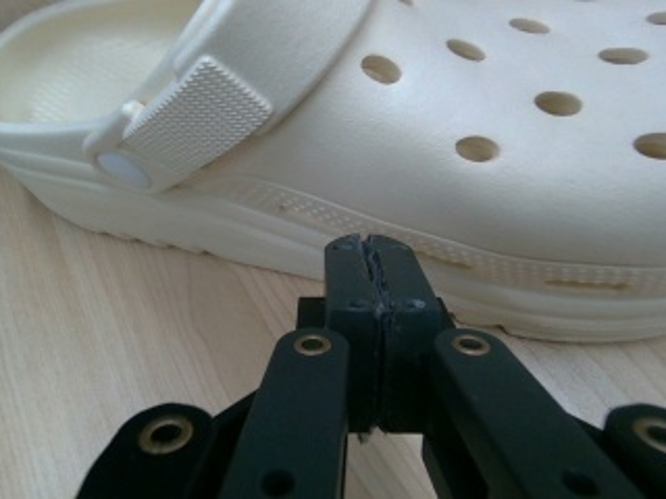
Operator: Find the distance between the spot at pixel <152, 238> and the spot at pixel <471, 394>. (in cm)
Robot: 14.5
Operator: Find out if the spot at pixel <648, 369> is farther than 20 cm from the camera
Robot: No
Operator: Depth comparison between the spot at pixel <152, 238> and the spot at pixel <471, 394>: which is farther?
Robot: spot at pixel <152, 238>
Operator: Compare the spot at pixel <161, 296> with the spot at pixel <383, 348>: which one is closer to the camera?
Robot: spot at pixel <383, 348>
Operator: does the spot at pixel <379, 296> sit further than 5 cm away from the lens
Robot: Yes
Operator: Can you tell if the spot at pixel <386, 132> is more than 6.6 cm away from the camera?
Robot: Yes
